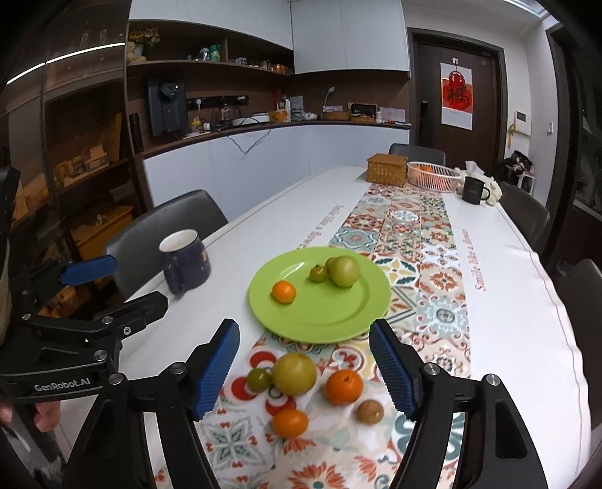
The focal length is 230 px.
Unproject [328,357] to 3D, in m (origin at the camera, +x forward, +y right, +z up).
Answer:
(0.274, 0.030, -0.124)

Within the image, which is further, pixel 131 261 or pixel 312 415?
pixel 131 261

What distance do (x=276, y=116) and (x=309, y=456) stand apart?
2.022 metres

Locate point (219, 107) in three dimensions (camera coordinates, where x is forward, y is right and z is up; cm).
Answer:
(138.9, -64.4, 114.5)

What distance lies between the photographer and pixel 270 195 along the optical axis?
5.276ft

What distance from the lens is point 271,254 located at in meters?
0.481

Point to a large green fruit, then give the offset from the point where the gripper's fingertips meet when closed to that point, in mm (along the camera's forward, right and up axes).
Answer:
[344,271], offset (224, 61, 17)

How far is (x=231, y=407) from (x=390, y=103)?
2353 mm

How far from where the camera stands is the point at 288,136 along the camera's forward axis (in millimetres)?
1624

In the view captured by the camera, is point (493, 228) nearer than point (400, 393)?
No

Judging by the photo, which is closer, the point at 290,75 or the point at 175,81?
the point at 175,81

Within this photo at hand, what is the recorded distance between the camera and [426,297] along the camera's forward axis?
347 mm

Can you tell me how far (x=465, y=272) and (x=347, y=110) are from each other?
2.109m

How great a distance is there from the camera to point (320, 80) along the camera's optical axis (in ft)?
5.932

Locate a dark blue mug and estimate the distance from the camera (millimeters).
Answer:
(185, 260), 363 millimeters

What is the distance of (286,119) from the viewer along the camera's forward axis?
164.6cm

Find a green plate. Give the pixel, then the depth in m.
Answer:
(339, 316), 0.324 m

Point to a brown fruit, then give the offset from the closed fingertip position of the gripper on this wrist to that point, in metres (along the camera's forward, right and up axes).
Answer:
[370,411], offset (0.059, 0.064, -0.115)

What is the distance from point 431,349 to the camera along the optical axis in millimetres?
263

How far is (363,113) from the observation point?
1.776m

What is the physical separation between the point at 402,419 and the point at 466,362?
0.125 m
